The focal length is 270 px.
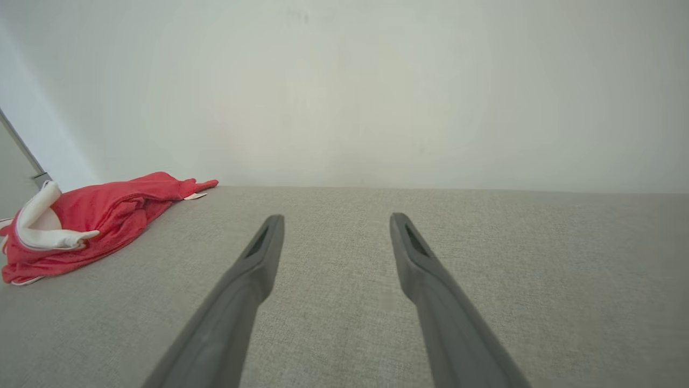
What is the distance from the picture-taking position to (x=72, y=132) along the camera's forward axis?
857mm

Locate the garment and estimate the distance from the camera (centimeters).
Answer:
(103, 215), 34.1 centimeters

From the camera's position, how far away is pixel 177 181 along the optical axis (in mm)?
480

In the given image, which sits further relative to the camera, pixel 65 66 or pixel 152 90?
pixel 65 66

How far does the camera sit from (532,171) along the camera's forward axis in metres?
0.449

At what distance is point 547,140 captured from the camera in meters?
0.419

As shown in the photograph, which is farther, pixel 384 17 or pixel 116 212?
pixel 384 17

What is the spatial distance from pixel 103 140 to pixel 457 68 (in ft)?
3.406

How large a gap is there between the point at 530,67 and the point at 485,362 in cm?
47.6

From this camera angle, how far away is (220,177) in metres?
0.713

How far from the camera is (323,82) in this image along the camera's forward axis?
492 millimetres

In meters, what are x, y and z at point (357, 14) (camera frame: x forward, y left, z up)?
(0.420, -0.019, 0.322)

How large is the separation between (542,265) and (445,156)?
31.4 centimetres

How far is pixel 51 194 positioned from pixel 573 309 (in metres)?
0.575

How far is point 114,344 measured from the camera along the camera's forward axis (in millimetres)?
216

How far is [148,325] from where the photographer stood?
0.225 metres

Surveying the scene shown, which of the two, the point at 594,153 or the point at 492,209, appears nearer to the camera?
the point at 492,209

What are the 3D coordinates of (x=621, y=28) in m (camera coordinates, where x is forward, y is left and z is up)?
(0.323, -0.367, 0.246)
